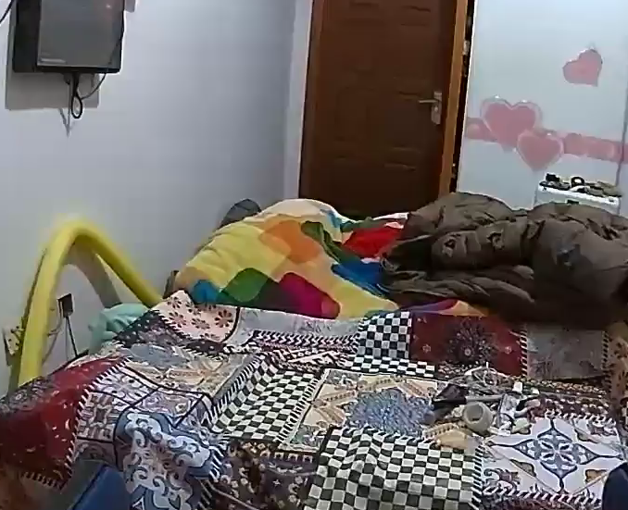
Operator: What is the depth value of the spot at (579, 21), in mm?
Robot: The spot at (579, 21) sits about 2278mm away.
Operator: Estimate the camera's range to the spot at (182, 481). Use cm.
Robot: Roughly 60.4cm.
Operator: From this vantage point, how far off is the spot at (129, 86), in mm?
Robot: It's 1806mm away.
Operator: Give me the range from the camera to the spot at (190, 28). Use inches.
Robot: That's 83.3in.
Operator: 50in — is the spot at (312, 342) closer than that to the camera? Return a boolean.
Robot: True
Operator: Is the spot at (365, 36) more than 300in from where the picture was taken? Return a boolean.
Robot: False
